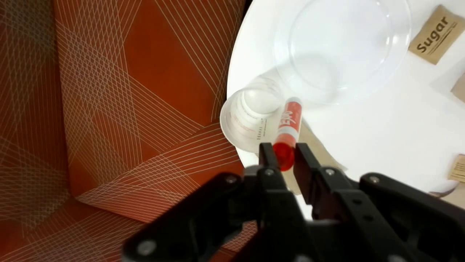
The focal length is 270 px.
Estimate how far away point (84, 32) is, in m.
0.736
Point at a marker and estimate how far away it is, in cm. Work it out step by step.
Pixel: (290, 118)
Endpoints: (277, 133), (298, 136)
Span in pixels = sqrt((298 - 277)^2 + (136 - 133)^2) = 21 px
Real span ≈ 1.5 cm
Depth = focal length * real span / span in pixels = 270 * 1.5 / 21 = 19.3 cm
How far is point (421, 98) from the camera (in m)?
0.402
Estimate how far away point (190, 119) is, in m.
0.810
